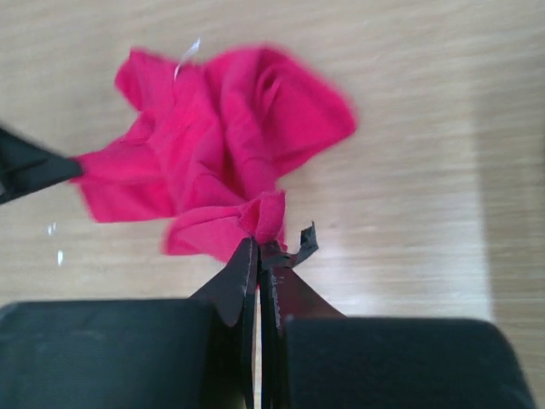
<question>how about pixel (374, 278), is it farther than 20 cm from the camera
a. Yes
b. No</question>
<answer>a. Yes</answer>
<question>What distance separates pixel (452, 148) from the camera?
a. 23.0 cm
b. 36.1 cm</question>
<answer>b. 36.1 cm</answer>
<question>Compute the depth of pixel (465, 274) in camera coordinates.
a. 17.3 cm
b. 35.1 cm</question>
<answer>b. 35.1 cm</answer>
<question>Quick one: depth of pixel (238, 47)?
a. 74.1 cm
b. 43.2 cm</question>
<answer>b. 43.2 cm</answer>
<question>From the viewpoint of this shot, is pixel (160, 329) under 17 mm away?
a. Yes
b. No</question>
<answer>b. No</answer>
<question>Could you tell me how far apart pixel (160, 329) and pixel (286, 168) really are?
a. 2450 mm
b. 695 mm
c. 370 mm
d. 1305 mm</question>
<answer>c. 370 mm</answer>
